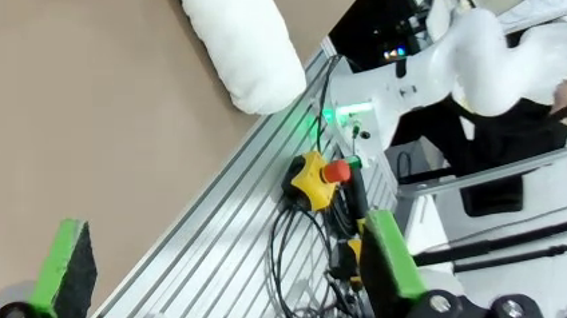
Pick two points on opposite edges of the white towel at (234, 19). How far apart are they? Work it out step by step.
True size ≈ 8.5 cm
Edges: (199, 38), (271, 0)
Apparent size = √((271 − 199)² + (38 − 0)²) = 81 px
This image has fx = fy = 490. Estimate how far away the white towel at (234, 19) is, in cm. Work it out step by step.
Distance from the camera = focal length × true size / apparent size = 490 × 8.5 / 81 = 51.4 cm
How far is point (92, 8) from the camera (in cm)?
41.7
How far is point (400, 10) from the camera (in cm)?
189.8
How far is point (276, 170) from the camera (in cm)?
81.8
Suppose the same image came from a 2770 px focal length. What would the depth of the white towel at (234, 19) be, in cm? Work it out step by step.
Distance from the camera = focal length × true size / apparent size = 2770 × 8.5 / 81 = 290.7 cm
